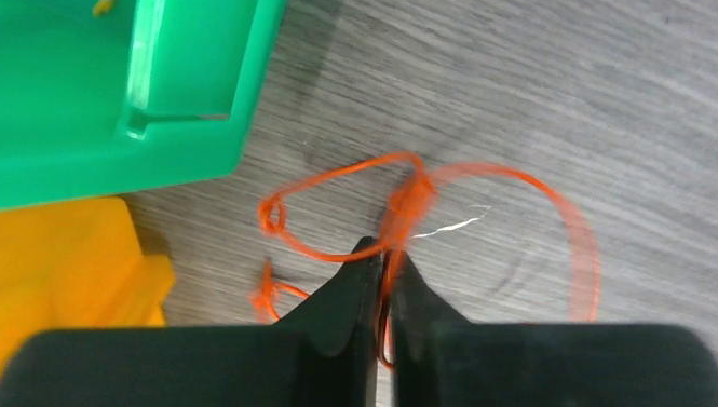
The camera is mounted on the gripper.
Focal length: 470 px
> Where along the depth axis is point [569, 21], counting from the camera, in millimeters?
121 mm
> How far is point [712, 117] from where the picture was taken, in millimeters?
131 mm
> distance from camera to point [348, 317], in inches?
3.5 in
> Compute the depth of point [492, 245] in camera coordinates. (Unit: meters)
0.156 m
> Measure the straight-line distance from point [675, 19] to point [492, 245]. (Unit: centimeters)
8.4 cm
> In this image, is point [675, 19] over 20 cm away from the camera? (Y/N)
N
